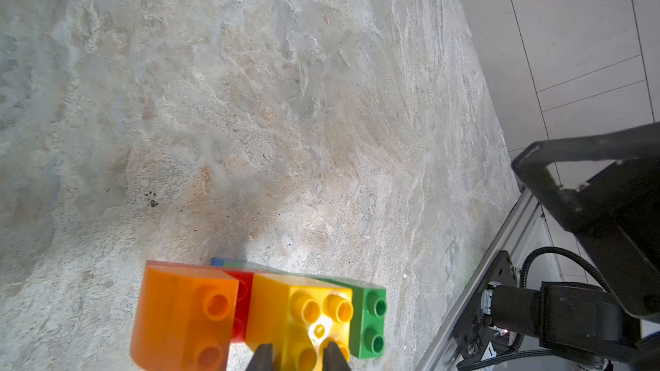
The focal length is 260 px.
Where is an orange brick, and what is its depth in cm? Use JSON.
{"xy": [185, 316], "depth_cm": 8.6}
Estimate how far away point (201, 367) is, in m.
0.086
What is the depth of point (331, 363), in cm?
8.0
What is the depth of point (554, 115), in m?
0.488
